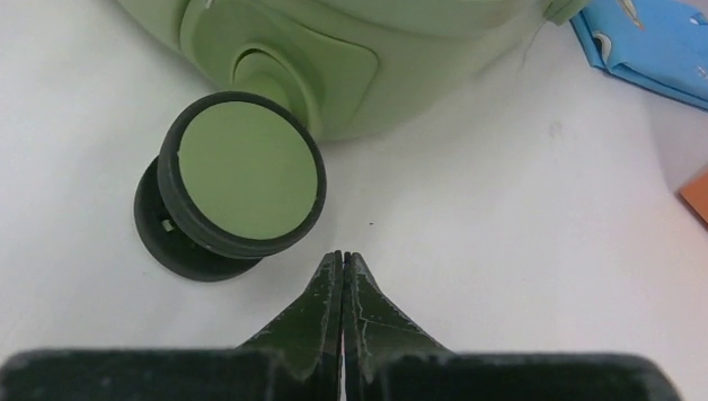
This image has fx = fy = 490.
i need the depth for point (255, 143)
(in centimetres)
15.9
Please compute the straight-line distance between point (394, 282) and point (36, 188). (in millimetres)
145
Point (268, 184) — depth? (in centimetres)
15.7
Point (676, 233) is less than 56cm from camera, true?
Yep
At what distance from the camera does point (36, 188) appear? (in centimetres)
17.6
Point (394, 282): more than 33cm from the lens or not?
Nope
